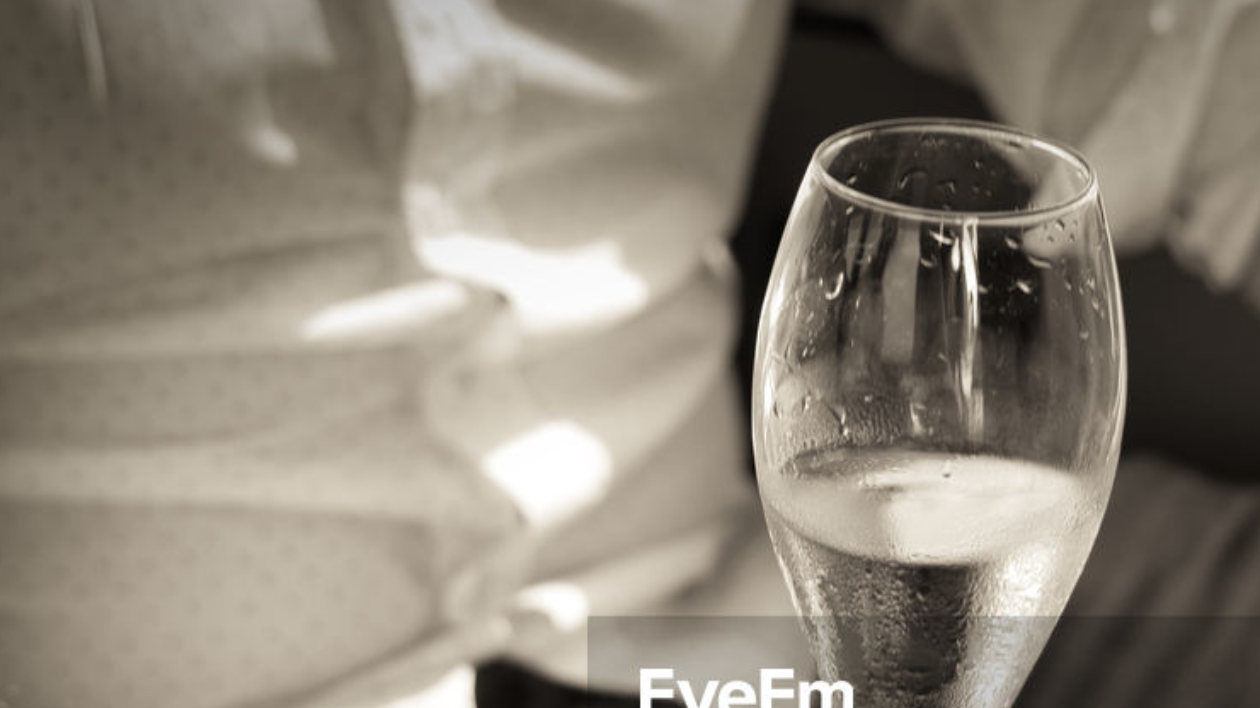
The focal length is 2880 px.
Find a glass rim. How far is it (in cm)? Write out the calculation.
Position in the image: (971, 133)
Opposite edges: (807, 157), (1093, 179)
Span in pixels = √((1093 - 807)² + (179 - 157)²) = 287 px
Real span ≈ 5.0 cm
Depth = focal length · real span / span in pixels = 2880 · 5.0 / 287 = 50.2 cm
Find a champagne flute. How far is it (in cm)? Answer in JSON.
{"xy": [939, 538], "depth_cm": 48.0}
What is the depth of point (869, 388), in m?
0.48
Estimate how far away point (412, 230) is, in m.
0.70
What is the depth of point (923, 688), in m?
0.49
